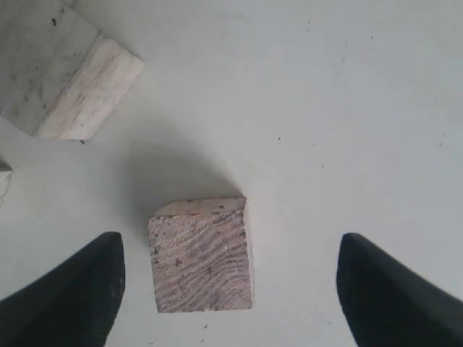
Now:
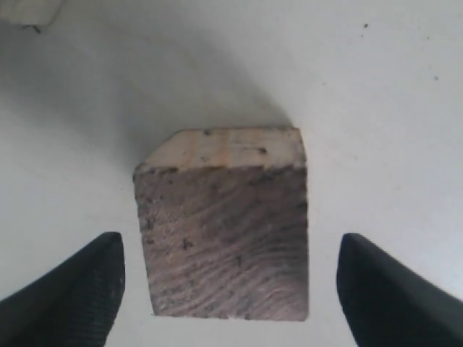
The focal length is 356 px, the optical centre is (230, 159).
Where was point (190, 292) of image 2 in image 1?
[180, 294]
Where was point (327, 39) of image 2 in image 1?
[258, 144]
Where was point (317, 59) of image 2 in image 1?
[254, 155]
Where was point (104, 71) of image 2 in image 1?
[124, 166]
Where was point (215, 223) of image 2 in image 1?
[195, 247]
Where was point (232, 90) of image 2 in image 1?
[204, 174]
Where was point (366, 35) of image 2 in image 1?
[281, 143]
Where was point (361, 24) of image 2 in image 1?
[276, 136]
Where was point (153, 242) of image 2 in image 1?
[158, 262]
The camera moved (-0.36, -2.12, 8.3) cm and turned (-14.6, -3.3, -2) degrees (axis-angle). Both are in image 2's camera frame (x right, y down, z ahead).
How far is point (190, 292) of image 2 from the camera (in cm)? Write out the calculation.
In image 1: (180, 294)
Lens distortion: small
With the camera's turn undone = (180, 294) rotated by (14.6, 3.3, 2) degrees = (200, 196)
Parallax in y = 196 - 292 = -96 px
Pixels from centre = 196 - 159 = 37 px
Depth = (focal length × move down - pixels from centre × move ahead) / parallax = (356 × (-2.12) - 37 × 8.3) / (-96) = (-754.72 - 307.1) / (-96) = -1061.82 / (-96) = 11.1 cm
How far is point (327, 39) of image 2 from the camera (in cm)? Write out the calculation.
In image 1: (258, 144)
Lens distortion: small
With the camera's turn undone = (258, 144) rotated by (14.6, 3.3, 2) degrees = (283, 51)
Parallax in x = 283 - 327 = -44 px
Pixels from centre = 283 - 230 = 53 px
Depth = (focal length × move right - pixels from centre × move ahead) / parallax = (356 × (-0.36) - 53 × 8.3) / (-44) = (-128.16 - 439.9) / (-44) = -568.06 / (-44) = 12.9 cm
